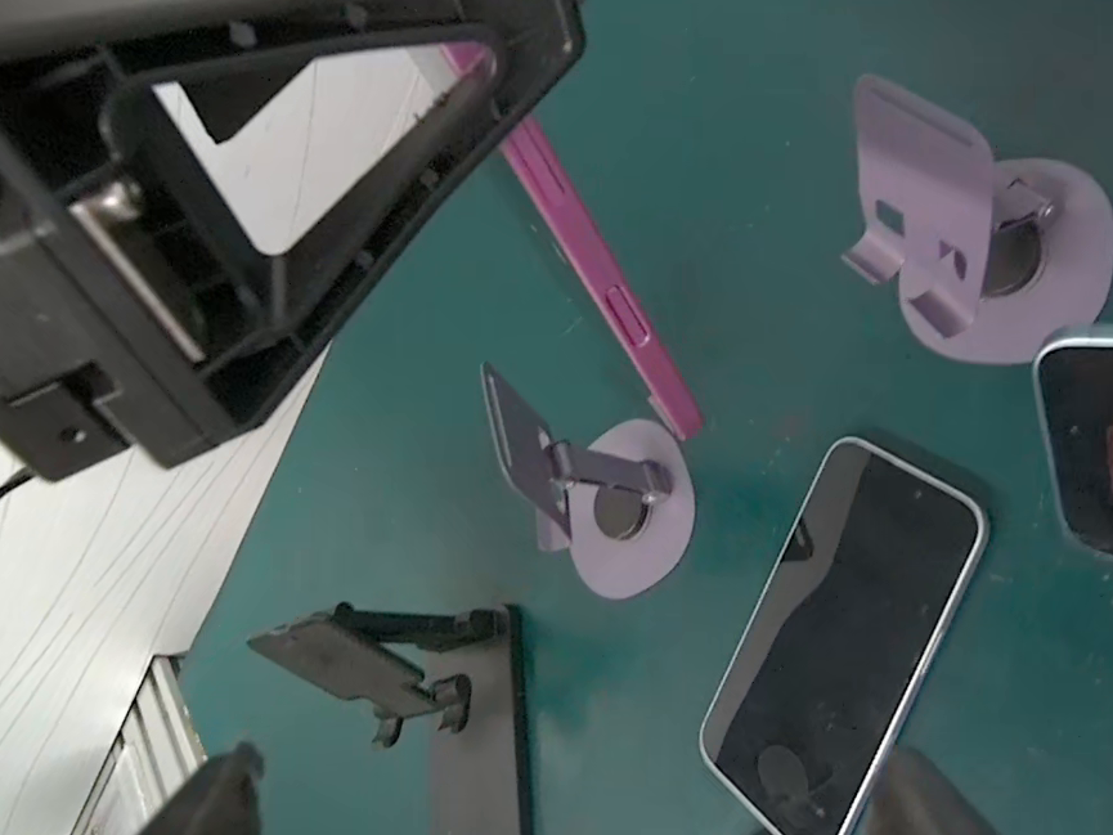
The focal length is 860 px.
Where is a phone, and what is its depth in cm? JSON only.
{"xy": [891, 534], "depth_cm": 35.0}
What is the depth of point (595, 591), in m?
0.45
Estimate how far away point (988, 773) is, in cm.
30.9
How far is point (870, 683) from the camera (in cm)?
33.9
